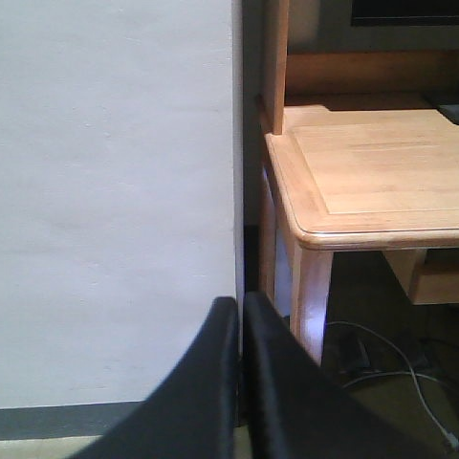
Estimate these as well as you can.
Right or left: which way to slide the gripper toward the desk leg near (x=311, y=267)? Right!
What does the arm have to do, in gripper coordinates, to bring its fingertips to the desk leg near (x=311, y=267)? 9.1 cm right, 19.4 cm down and 39.0 cm forward
